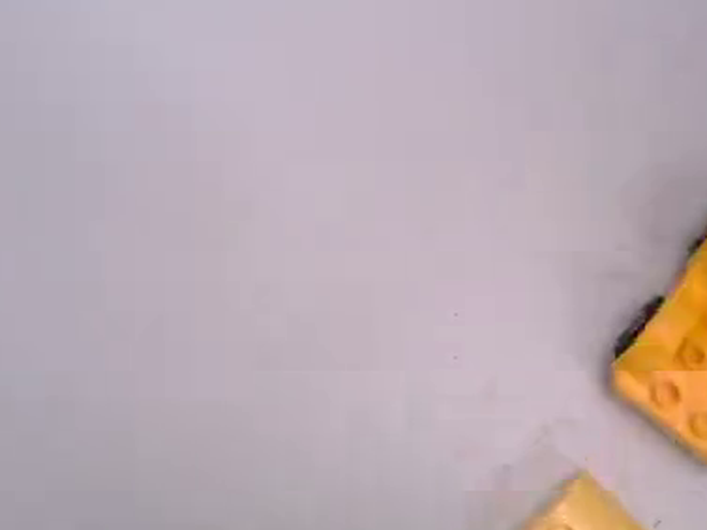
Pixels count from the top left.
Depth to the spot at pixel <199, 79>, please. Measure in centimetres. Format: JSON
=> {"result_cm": 30}
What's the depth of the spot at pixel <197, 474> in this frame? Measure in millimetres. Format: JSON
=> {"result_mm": 259}
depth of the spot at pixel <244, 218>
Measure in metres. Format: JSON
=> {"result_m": 0.28}
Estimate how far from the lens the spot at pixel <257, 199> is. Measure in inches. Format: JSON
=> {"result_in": 11}
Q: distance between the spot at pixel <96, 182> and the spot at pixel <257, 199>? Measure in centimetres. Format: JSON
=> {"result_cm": 6}
